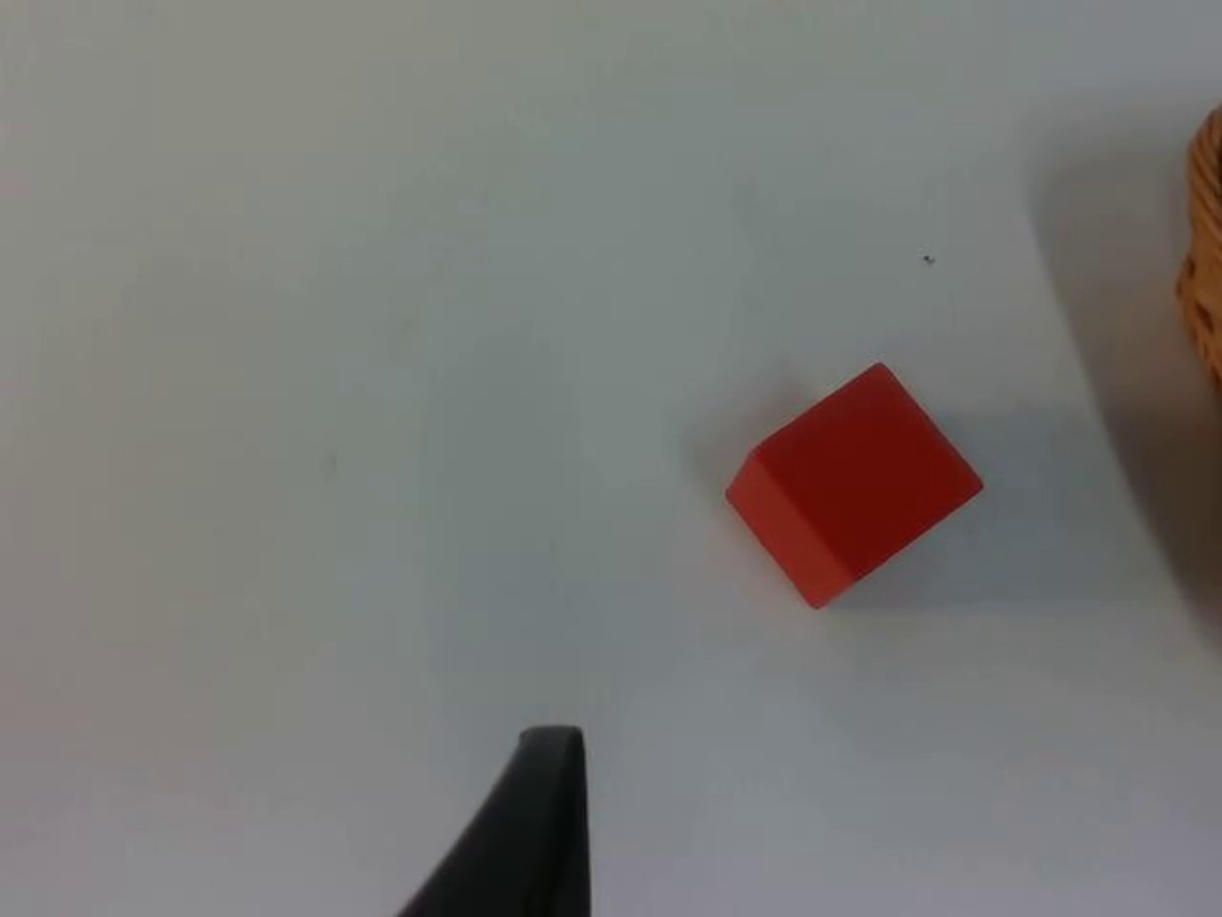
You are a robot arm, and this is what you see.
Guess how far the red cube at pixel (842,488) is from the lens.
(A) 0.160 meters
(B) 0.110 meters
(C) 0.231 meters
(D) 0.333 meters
D
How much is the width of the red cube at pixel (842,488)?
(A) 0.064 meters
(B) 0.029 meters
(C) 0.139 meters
A
